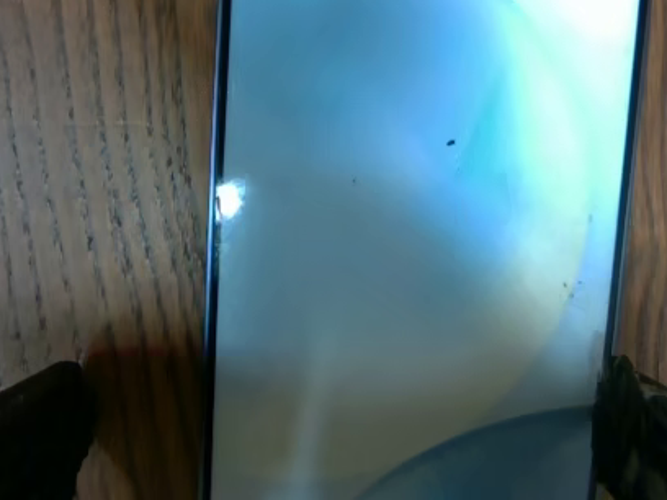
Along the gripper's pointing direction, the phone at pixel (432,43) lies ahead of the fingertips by thirty-one millimetres.
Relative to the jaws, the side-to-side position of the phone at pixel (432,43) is sixteen millimetres right.
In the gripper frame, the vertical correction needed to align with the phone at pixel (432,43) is fifty-six millimetres up.
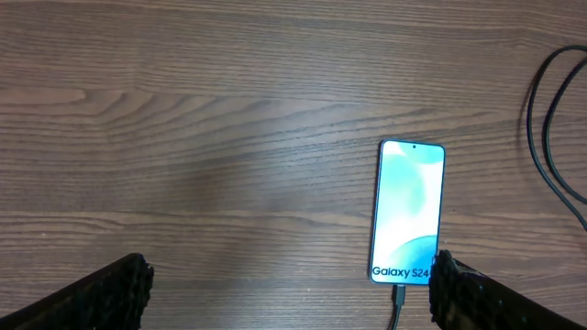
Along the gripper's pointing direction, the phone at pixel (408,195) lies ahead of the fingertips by two hundred eleven millimetres.
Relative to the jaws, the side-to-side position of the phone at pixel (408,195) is one hundred twenty-seven millimetres right.
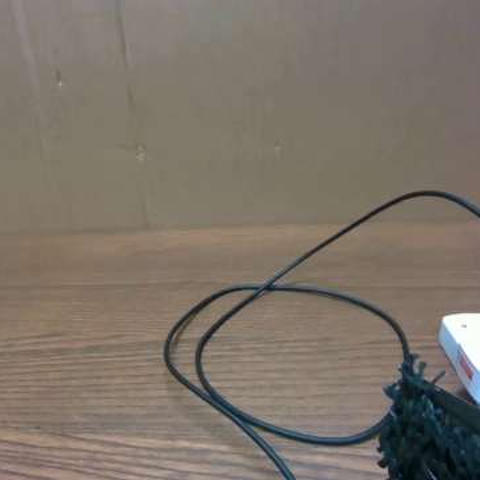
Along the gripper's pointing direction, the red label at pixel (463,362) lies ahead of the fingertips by one hundred sixty-four millimetres.
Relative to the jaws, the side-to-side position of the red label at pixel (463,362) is one hundred ninety-one millimetres right.
